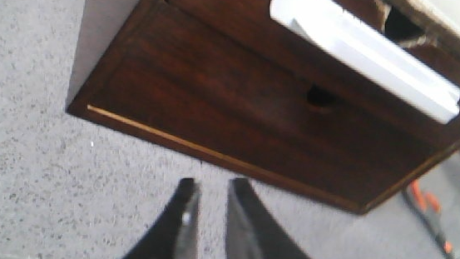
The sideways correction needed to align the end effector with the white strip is 10.9 centimetres right.
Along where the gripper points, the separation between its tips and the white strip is 18.5 centimetres.
